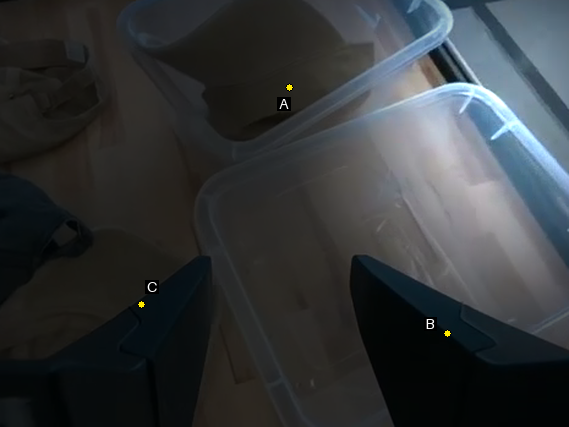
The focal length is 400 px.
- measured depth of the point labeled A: 38.1 cm
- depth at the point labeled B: 6.7 cm
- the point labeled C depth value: 7.5 cm
